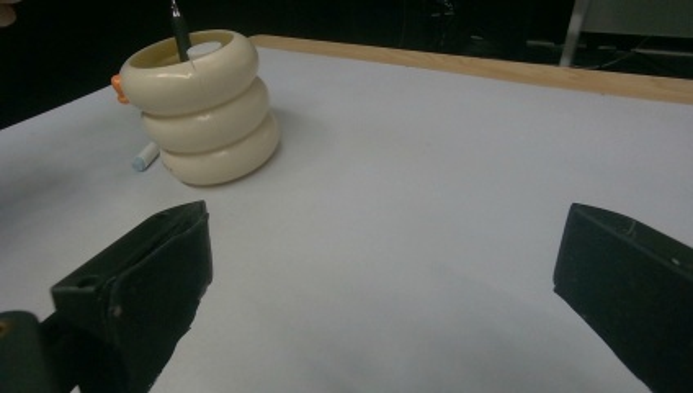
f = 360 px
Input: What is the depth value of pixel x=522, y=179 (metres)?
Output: ~0.251m
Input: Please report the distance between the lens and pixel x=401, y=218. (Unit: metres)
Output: ~0.239m
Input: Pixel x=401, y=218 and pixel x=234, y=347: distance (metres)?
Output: ~0.127m
